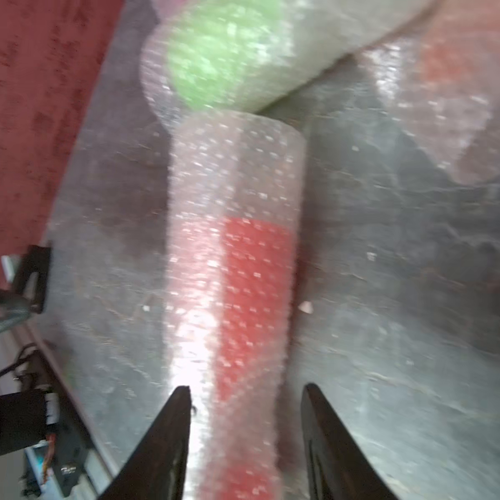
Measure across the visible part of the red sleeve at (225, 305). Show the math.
Actual size ≈ 8.6 cm
Edge pixels: (166, 303), (290, 309)
Size in pixels = √((290 − 166)² + (309 − 303)²) = 124 px
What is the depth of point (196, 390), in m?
0.17
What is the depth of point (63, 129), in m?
0.56
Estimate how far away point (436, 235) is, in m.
0.18
